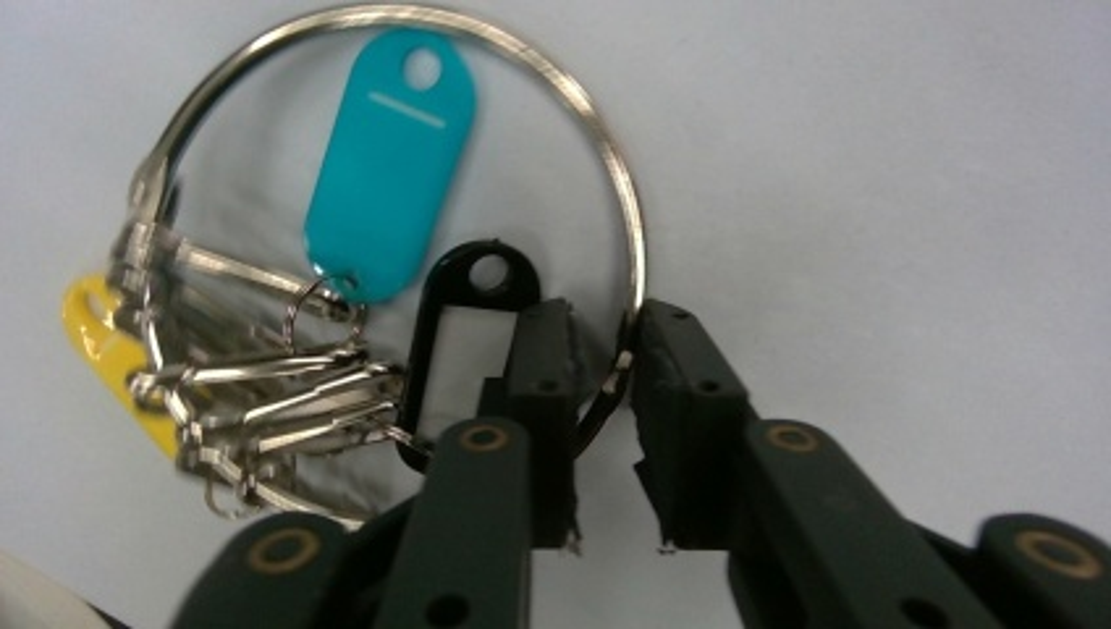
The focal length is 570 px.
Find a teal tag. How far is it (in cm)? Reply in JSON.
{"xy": [386, 163], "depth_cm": 9.5}
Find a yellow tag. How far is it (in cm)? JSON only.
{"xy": [111, 360], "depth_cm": 10.9}
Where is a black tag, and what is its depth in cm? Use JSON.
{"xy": [451, 342], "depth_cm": 10.7}
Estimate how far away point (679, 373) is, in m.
0.074
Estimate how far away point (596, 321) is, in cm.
10.1
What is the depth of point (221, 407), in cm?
10.5
